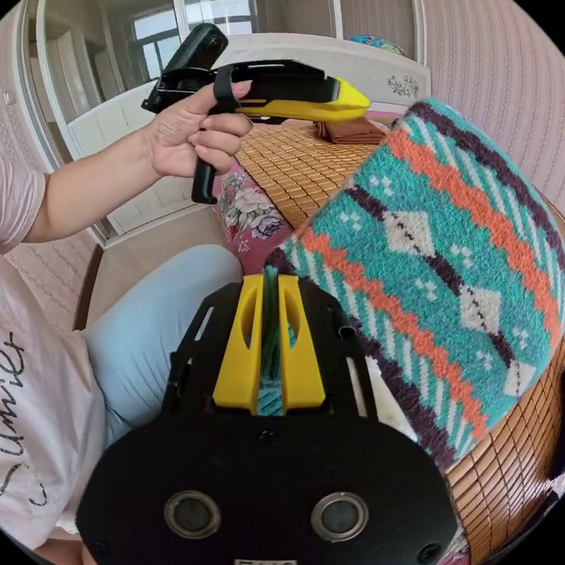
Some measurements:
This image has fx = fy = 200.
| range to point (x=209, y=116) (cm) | 14.9 |
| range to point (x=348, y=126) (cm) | 63.9 |
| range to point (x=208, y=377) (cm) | 6.4 |
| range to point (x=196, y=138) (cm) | 16.0 |
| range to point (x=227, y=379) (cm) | 6.4 |
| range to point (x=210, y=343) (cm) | 7.6 |
